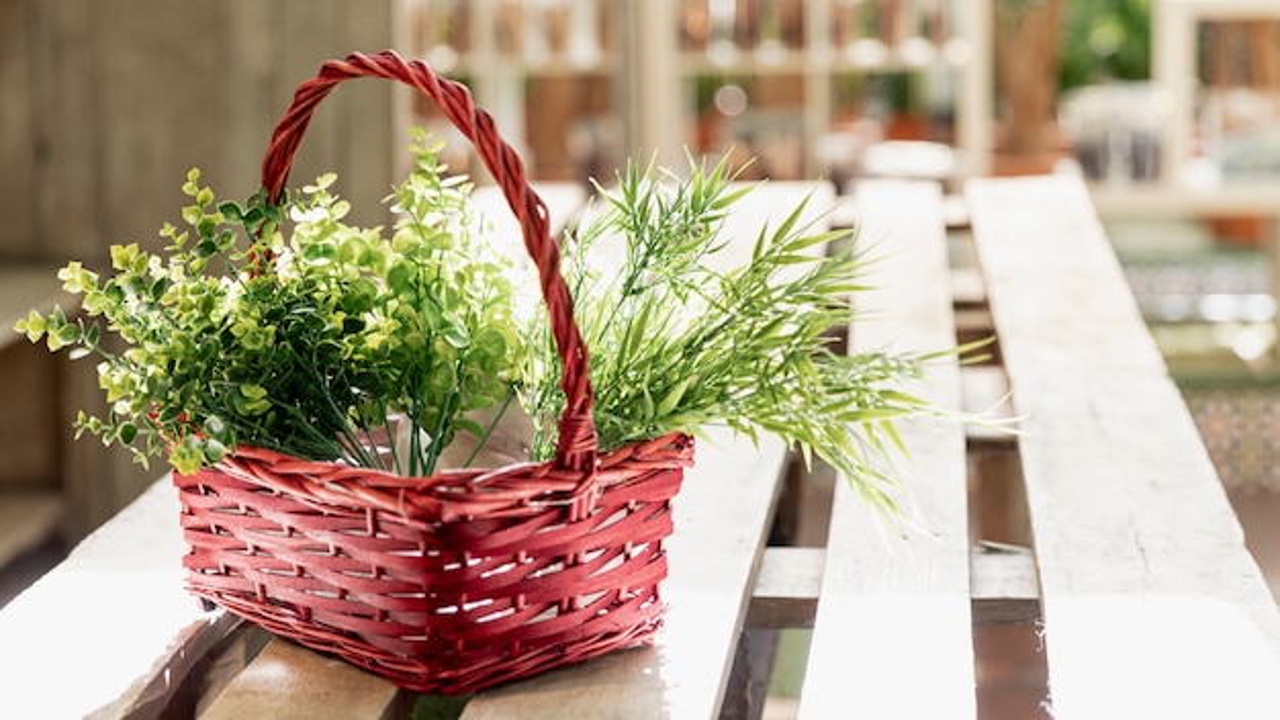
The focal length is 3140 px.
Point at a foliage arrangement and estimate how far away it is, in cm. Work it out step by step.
Position in the image: (477, 332)
Opposite edges: (19, 324), (919, 356)
Span in pixels = √((919 - 19)² + (356 - 324)²) = 901 px
Physical span ≈ 44.6 cm
Distance from the camera = focal length × physical span / span in pixels = 3140 × 44.6 / 901 = 155.4 cm
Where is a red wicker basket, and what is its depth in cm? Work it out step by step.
Position in the image: (444, 530)
Opposite edges: (389, 52), (469, 690)
Span in pixels = √((469 - 389)² + (690 - 52)²) = 643 px
Physical span ≈ 31.1 cm
Distance from the camera = focal length × physical span / span in pixels = 3140 × 31.1 / 643 = 151.9 cm
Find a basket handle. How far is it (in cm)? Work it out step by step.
Position in the image: (512, 187)
Opposite edges: (344, 60), (598, 444)
Span in pixels = √((598 - 344)² + (444 - 60)²) = 460 px
Physical span ≈ 21.6 cm
Distance from the camera = focal length × physical span / span in pixels = 3140 × 21.6 / 460 = 147.4 cm
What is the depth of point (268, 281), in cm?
154.2
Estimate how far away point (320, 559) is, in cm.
152.2
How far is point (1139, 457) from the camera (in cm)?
202.8
